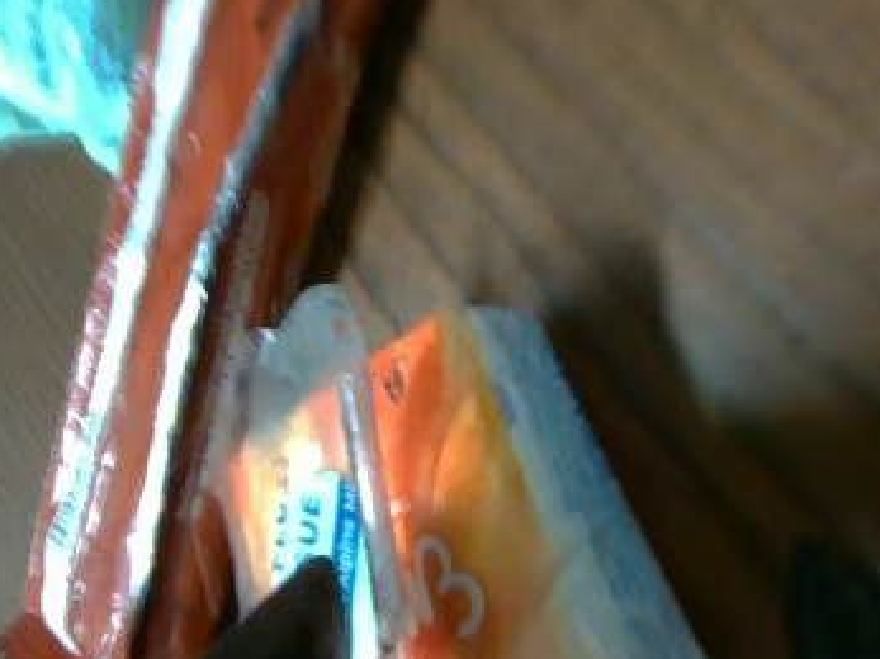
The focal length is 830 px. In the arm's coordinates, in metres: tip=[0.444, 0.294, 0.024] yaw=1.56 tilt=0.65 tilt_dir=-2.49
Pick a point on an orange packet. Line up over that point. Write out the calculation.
Orange packet: at (478, 548)
Going straight down, the gripper lands at: (544, 617)
Gap right in the picture ≈ -0.009 m
Gap up in the picture ≈ 0.007 m
Picture right, in the arm's axes = (cos(yaw), sin(yaw)) = (cos(1.56), sin(1.56)) = (0.011, 1.000)
Picture up, in the arm's axes = (-sin(yaw), cos(yaw)) = (-1.000, 0.011)
Move = gap right × picture right + gap up × picture up = -0.009 × (0.011, 1.000) + 0.007 × (-1.000, 0.011) = (-0.007, -0.009) m
Goal = tip + move = (0.444, 0.294) + (-0.007, -0.009) = (0.437, 0.285) m
Length of the move = √((-0.007)² + (-0.009)²) = 0.011 m
Lined up to begin with (within 0.02 m)? 0.011 < 0.02, so yes
